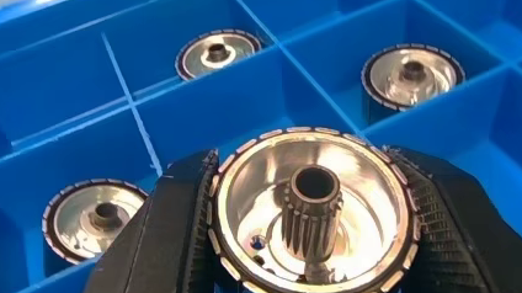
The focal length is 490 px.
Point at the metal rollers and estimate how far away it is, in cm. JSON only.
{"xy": [309, 239], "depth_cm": 7.8}
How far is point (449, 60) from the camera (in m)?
0.17
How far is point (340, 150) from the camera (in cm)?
9.0
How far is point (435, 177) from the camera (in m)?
0.08
